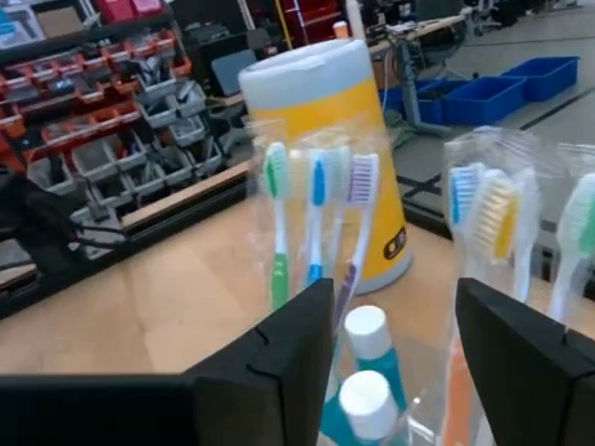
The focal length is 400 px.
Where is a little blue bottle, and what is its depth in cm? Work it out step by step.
Position in the image: (370, 340)
Edge pixels: (359, 365), (396, 355)
Span in the image = √((396 - 359)² + (365 - 355)²) = 38 px
True span ≈ 2.1 cm
Depth = focal length · true span / span in the image = 400 · 2.1 / 38 = 22.1 cm
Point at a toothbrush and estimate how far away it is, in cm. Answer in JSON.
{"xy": [584, 221], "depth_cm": 14.0}
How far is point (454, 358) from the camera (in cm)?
18.1
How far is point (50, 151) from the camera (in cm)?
181.8
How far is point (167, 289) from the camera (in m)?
0.470
